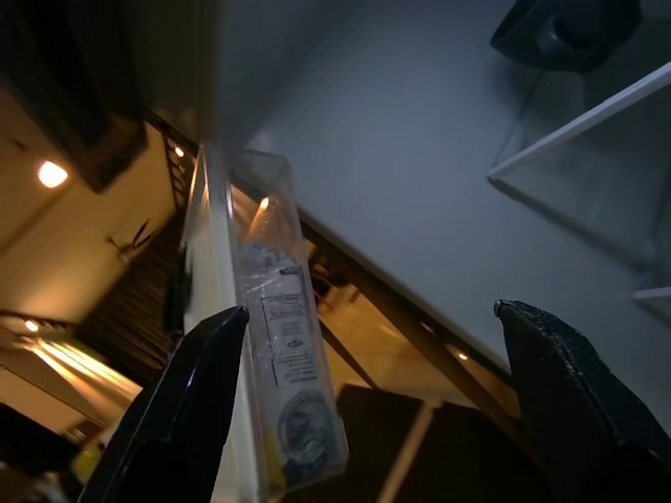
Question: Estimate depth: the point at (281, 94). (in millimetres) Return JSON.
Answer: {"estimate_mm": 340}

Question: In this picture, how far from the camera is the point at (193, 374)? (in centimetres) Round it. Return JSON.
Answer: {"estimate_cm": 8}

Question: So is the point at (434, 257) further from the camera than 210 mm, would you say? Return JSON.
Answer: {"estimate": true}

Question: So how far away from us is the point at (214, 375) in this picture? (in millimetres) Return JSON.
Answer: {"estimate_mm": 86}

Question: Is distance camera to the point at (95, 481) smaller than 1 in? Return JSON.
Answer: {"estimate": false}

